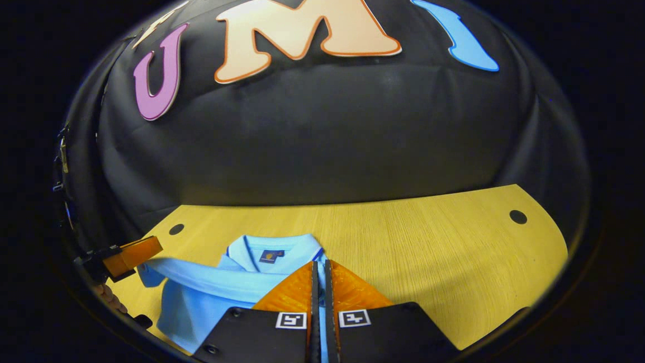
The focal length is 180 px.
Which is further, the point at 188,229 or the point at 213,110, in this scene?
the point at 188,229

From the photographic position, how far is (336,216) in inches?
14.44

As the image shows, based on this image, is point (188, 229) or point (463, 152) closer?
point (463, 152)

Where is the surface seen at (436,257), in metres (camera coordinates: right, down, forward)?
(0.182, 0.135, 0.217)

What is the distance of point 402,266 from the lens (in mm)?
220

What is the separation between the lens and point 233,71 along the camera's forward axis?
0.255 meters

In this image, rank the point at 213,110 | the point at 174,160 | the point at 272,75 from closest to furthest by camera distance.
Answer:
the point at 272,75 → the point at 213,110 → the point at 174,160

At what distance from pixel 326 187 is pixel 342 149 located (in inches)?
4.00

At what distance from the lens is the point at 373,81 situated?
10.35 inches

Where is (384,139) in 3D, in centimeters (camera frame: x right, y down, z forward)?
(11.6, -9.0, 31.5)

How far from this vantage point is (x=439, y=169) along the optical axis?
334mm

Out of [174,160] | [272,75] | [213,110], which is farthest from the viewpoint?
[174,160]

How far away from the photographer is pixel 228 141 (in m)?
0.336

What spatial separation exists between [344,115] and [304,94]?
82mm

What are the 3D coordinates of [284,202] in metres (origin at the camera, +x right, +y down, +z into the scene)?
(-0.090, 0.056, 0.417)

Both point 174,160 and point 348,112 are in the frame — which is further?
point 174,160

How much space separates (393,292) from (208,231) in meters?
0.422

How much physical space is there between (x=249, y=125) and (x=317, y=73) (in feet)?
0.565

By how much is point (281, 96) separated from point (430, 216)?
390 millimetres

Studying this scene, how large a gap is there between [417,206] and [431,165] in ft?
0.346

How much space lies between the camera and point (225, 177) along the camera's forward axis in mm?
389

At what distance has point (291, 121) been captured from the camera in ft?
1.020

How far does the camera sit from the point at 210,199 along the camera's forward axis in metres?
0.438
